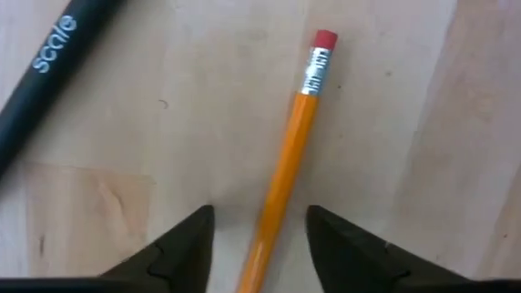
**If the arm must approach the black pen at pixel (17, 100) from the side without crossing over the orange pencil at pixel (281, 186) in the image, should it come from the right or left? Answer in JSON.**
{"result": "left"}

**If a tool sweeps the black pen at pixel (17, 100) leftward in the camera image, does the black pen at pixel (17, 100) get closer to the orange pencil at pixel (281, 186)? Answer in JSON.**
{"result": "no"}

